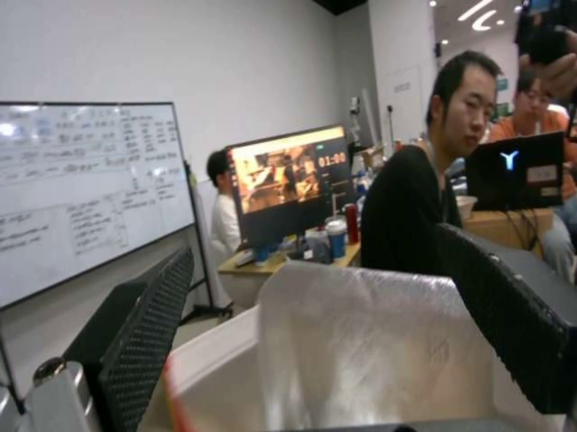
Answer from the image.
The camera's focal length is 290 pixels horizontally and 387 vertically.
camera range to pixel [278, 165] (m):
1.35
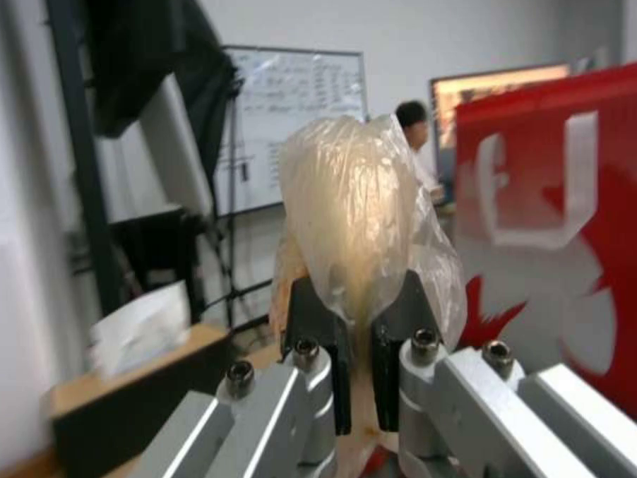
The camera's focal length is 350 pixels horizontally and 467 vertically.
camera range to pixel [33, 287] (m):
0.44
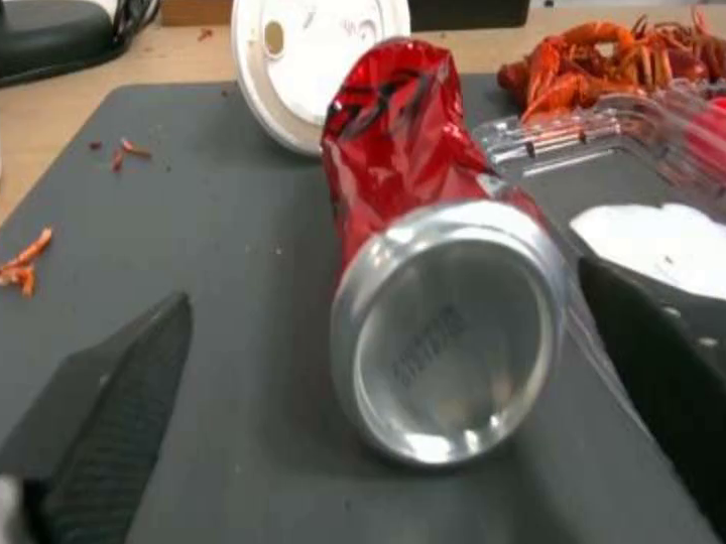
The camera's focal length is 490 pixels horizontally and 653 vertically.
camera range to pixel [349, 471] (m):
0.12
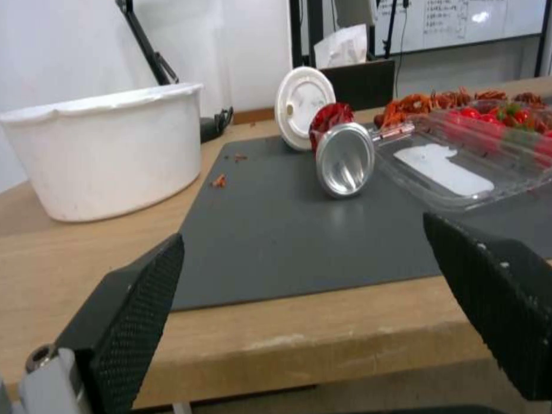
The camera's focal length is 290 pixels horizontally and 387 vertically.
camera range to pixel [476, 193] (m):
0.24
